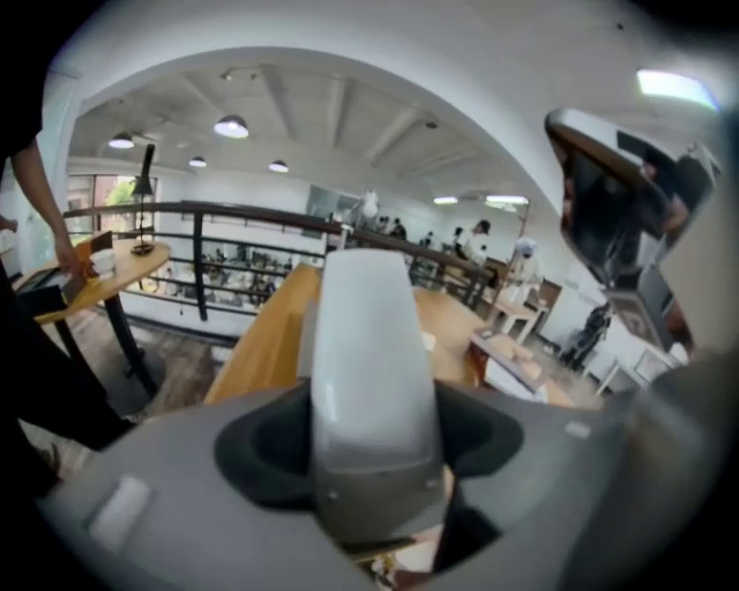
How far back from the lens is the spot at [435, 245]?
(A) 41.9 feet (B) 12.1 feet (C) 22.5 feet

(C)

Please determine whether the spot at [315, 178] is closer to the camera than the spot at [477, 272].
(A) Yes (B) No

(B)

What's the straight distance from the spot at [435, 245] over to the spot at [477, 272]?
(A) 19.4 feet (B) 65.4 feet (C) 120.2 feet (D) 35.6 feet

(A)

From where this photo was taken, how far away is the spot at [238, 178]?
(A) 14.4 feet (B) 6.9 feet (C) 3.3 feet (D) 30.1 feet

(A)

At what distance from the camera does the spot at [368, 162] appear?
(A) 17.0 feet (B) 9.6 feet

(A)

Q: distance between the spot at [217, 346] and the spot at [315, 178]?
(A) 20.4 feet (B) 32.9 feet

(A)

